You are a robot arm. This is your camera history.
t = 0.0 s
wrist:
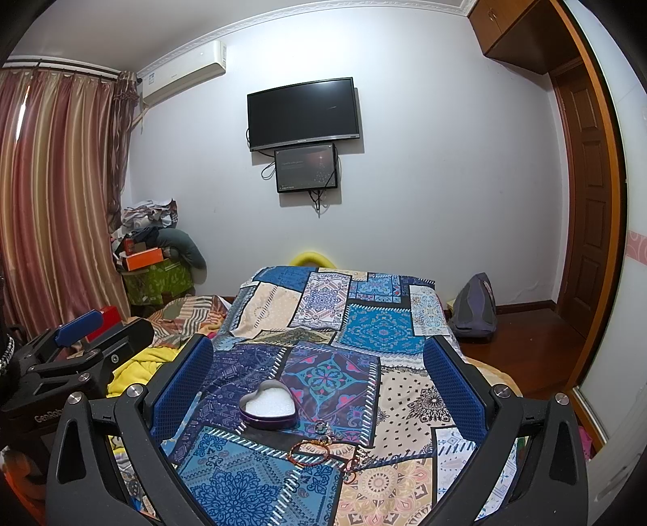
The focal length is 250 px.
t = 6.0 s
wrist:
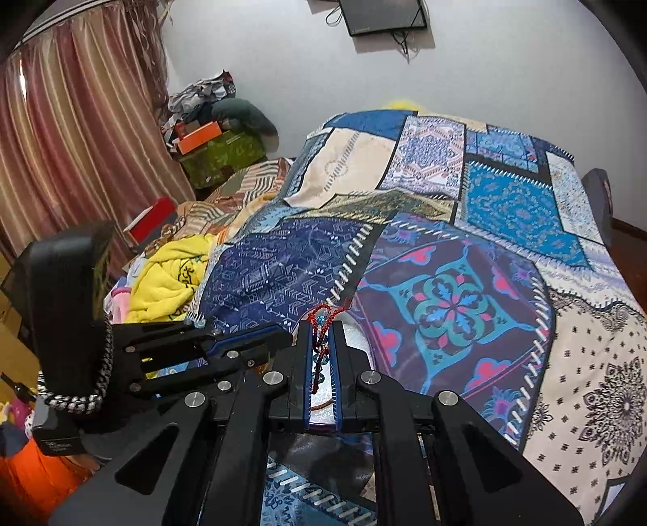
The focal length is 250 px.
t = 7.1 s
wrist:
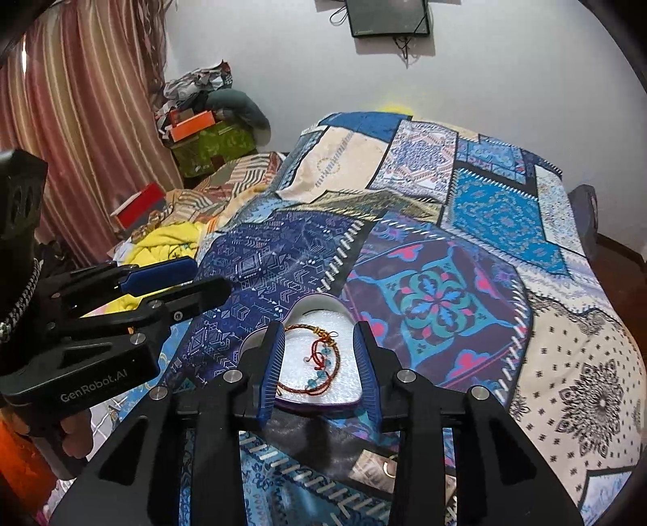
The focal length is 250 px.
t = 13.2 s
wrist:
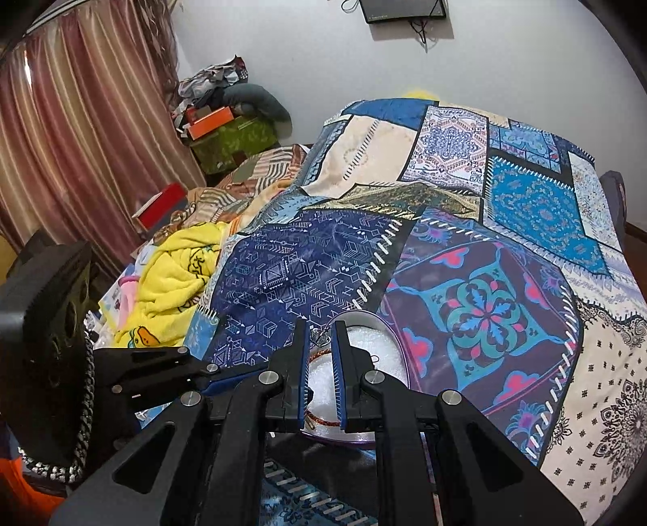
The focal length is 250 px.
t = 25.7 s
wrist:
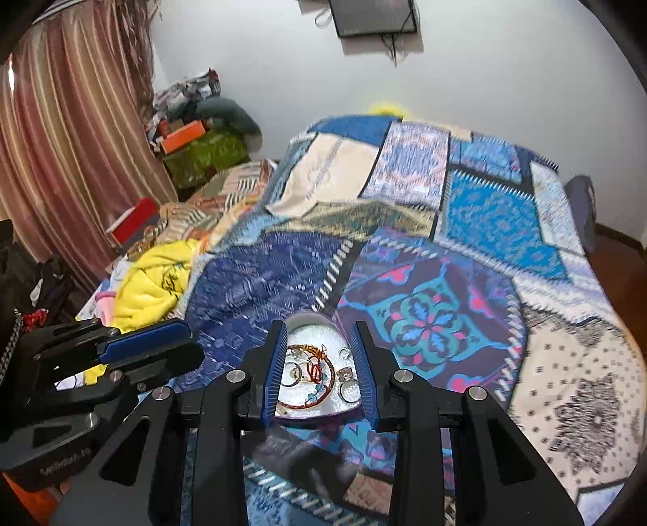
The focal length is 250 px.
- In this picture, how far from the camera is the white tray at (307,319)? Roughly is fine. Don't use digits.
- twenty-two centimetres
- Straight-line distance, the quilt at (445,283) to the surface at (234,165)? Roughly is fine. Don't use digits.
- one hundred sixty-nine centimetres
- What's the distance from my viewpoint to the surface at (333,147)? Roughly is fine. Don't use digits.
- fifty-seven centimetres
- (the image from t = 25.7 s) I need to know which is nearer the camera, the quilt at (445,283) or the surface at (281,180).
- the quilt at (445,283)
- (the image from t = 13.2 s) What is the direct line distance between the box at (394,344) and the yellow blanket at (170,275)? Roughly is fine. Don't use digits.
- forty-five centimetres
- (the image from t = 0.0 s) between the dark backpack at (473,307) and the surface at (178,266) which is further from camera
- the surface at (178,266)
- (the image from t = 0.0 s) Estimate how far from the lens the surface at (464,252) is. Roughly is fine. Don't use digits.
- one hundred fifty-three centimetres
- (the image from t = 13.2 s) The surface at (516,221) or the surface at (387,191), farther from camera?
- the surface at (387,191)
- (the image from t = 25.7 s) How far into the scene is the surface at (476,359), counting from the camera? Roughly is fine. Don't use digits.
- eighteen centimetres
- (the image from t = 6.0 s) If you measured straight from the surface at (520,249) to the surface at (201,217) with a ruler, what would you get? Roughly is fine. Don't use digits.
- ninety-three centimetres
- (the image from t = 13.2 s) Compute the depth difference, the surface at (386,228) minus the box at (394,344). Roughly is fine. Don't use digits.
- eight centimetres
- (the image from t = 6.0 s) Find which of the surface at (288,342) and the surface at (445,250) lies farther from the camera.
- the surface at (445,250)
